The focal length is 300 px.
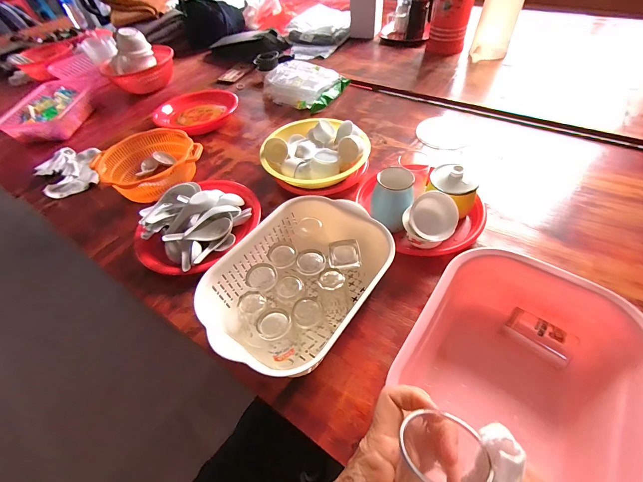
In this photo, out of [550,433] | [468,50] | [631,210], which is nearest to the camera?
[550,433]

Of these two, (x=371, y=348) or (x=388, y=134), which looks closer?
(x=371, y=348)

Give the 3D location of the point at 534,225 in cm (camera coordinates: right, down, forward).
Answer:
(42.4, -3.0, 59.0)

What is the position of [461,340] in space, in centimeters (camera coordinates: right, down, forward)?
(21.1, 15.0, 44.9)

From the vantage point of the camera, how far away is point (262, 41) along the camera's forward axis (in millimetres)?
1067

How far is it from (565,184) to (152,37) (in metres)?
1.611

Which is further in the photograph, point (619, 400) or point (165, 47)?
point (165, 47)

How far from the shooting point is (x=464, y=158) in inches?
29.14

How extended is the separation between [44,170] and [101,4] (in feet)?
4.765

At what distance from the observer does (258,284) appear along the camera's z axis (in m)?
0.490

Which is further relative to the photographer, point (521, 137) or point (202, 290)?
point (521, 137)

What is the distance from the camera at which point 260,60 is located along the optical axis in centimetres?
104.8

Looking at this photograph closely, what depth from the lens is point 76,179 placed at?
0.804 metres

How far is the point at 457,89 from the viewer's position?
3.650 feet

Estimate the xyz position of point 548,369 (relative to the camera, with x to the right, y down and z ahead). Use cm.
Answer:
(31.2, 17.7, 40.8)

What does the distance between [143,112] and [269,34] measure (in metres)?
0.579

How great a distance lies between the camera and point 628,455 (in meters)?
0.287

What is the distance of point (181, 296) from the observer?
1.818ft

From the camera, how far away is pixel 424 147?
776mm

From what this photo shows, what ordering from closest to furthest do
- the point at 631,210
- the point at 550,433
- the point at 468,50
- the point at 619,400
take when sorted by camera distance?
the point at 619,400
the point at 550,433
the point at 631,210
the point at 468,50

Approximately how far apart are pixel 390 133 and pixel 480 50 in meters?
0.547

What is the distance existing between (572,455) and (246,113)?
1.076 metres

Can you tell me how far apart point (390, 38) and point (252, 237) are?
1.195 metres
